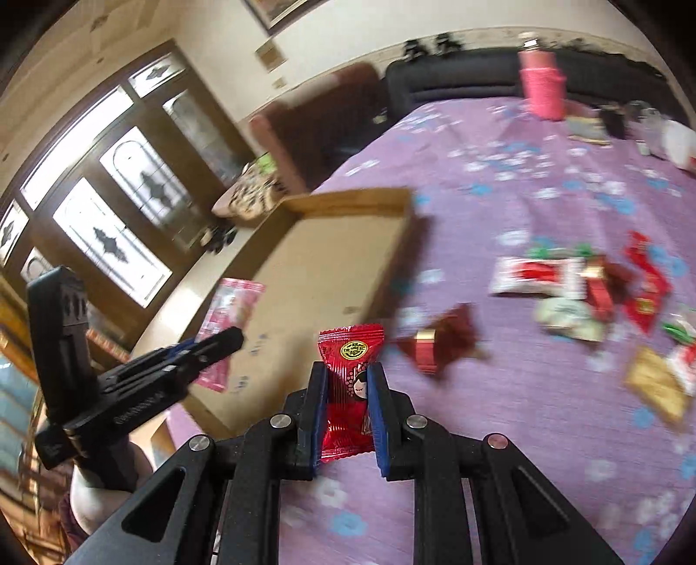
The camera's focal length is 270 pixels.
Q: Where along the depth axis is the spot at <210, 221>, counting from the camera? In centimetres, please. Leave out the unit.
A: 282.5
Q: Estimate depth: the spot at <476, 363>. In centimetres, please. Leave out the unit.
A: 17.2
Q: How far away from the viewer does the spot at <429, 115> sit? In centimetres, please. Leave out the unit.
A: 48.3
Q: I want the one farther from the camera, the spot at <445, 335> or the spot at <272, 218>.
A: spot at <272, 218>
Q: what is distance of the spot at <160, 239> to the camera
In centimetres, please. Leave out the unit.
A: 244.1
Q: camera to the spot at <380, 237> distance pls
In centimetres, please. Leave out the unit.
A: 29.2
Q: How far does the spot at <272, 218> sit from the spot at <476, 363>? In centimetres, please. Leave out the unit.
A: 32.3
